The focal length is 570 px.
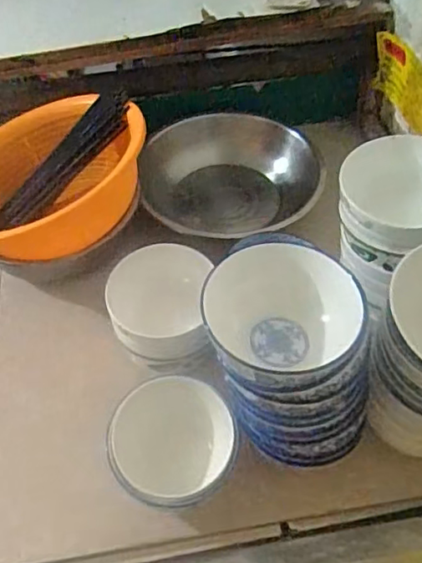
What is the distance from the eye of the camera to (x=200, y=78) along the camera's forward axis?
905 mm

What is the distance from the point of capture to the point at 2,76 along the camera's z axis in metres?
0.801

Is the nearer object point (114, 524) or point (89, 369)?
point (114, 524)

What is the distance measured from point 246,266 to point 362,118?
562 millimetres

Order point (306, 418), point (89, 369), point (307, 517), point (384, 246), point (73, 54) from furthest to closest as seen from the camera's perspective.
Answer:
point (73, 54) > point (89, 369) > point (307, 517) > point (384, 246) > point (306, 418)

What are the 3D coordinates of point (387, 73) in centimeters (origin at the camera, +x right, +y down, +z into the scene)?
(27.4, -32.4, 87.4)

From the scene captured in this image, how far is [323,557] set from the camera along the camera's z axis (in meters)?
0.602

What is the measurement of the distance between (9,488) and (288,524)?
11.20 inches

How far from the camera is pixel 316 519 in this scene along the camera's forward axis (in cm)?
61.2

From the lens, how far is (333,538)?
60.8 centimetres

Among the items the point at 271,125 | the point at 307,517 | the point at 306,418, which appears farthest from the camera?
the point at 271,125

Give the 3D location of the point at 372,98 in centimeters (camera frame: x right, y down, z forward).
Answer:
(26.2, -30.1, 92.0)

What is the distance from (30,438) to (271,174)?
502 mm

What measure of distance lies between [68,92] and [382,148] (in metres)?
0.501

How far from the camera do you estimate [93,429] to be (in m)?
0.667

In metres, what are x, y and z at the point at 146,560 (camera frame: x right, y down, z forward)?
(-0.064, 0.261, 0.595)

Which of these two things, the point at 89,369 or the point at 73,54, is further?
the point at 73,54

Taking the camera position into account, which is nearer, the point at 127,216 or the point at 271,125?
the point at 127,216

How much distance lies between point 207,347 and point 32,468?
227 millimetres

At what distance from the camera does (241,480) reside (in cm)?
61.9

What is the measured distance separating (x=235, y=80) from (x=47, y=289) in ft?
1.511

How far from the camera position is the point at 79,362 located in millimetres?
714

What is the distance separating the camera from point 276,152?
88.5 centimetres
